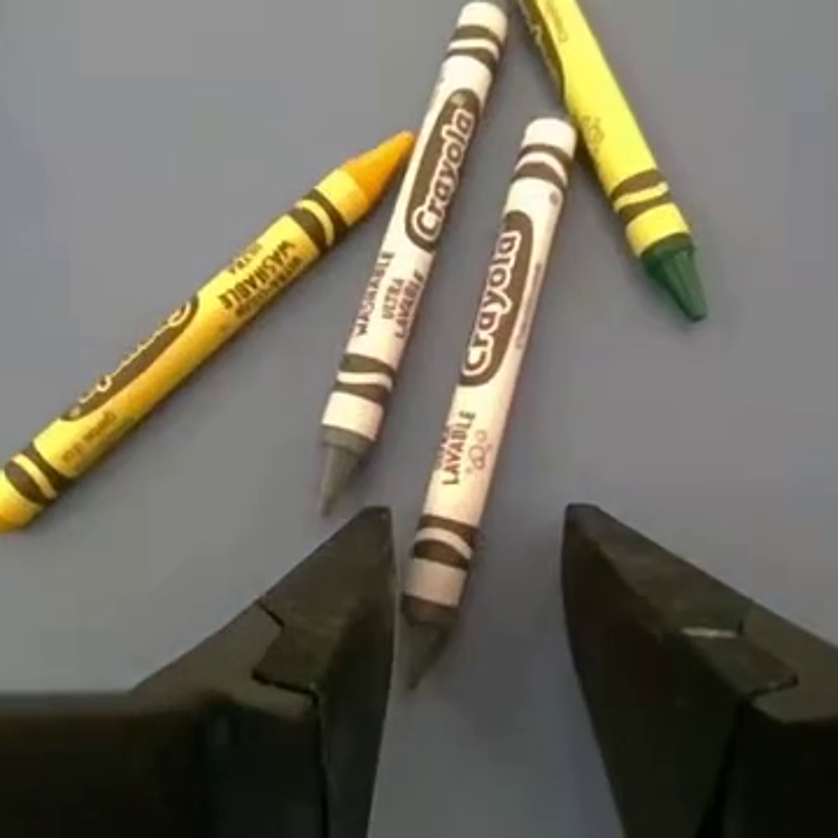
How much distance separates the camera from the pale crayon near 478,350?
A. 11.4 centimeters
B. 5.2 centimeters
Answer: A. 11.4 centimeters
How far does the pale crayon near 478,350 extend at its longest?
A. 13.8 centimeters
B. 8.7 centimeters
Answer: B. 8.7 centimeters
